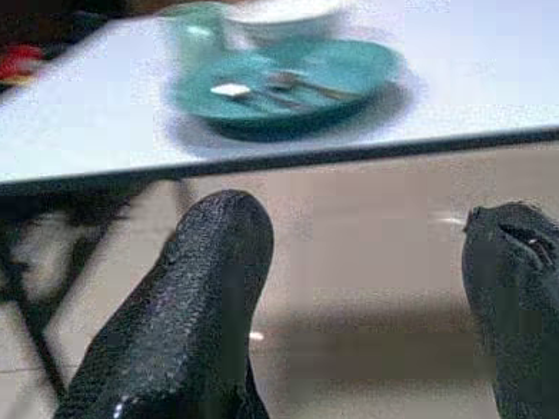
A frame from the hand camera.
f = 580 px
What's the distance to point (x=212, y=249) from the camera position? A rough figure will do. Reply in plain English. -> 3 inches, roughly.
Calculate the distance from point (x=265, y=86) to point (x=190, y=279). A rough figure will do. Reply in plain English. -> Close to 21 inches.
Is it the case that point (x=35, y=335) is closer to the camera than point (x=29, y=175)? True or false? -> False.
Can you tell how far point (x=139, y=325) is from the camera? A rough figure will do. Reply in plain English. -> That's 3 inches.
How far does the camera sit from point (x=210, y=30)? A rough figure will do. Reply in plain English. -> About 25 inches from the camera.
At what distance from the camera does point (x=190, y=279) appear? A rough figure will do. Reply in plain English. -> That's 3 inches.
